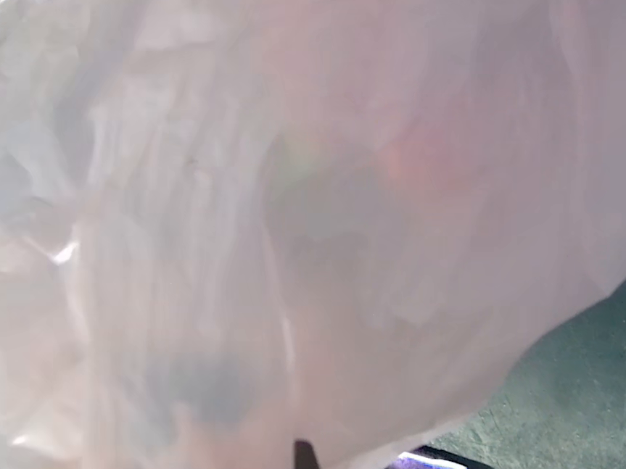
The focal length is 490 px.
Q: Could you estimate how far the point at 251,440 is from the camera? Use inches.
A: 4.0 in
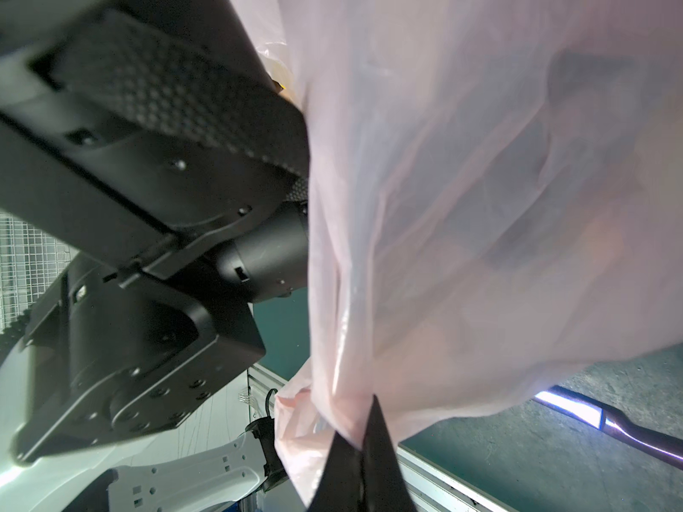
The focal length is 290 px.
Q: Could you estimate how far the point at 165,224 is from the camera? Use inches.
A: 3.2 in
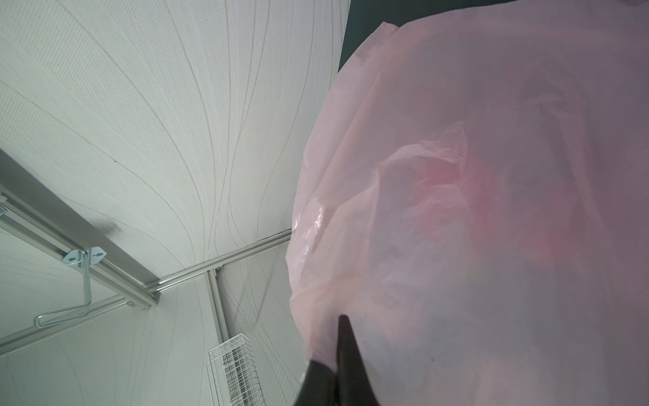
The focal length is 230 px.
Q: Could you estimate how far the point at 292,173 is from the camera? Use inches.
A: 28.1 in
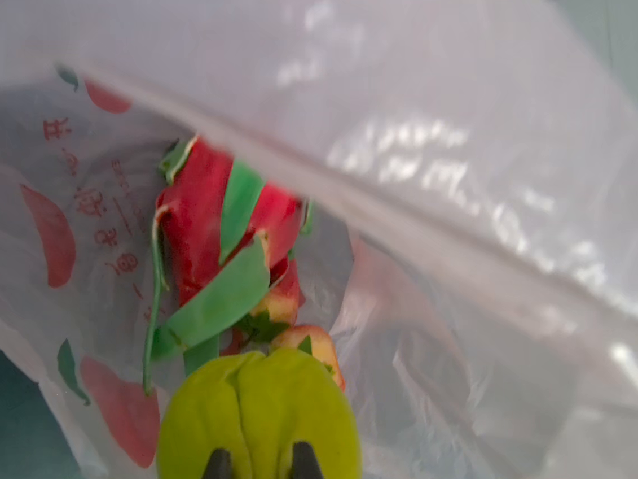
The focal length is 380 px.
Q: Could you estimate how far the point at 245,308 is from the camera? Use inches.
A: 7.6 in
